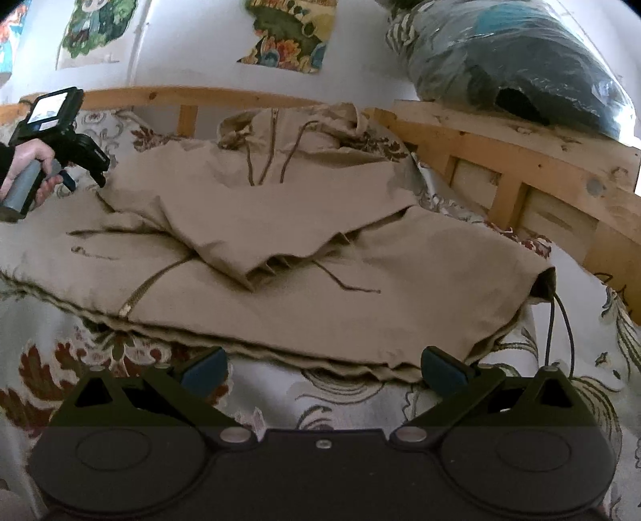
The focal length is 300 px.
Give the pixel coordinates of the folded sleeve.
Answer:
(256, 236)

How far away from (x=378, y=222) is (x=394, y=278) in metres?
0.11

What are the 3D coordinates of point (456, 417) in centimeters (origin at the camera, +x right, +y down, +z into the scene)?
(3.1, 3.3, 6.0)

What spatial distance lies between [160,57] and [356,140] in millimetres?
611

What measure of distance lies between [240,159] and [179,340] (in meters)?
0.45

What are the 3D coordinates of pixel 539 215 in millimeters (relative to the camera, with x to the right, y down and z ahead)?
(325, -92, 363)

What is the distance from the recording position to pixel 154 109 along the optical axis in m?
0.60

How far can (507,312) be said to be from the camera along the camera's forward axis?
0.15 meters

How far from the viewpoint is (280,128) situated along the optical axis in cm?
52.7

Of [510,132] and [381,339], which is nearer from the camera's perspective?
[381,339]

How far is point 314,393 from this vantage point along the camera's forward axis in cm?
15.1

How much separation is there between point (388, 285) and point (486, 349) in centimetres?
12.6

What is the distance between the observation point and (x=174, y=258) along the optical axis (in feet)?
0.85

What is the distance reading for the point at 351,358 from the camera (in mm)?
166

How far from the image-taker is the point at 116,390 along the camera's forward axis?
2.49 inches

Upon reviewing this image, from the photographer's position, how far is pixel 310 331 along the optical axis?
0.629 ft

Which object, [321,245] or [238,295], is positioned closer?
[238,295]

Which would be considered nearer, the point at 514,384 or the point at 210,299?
the point at 514,384
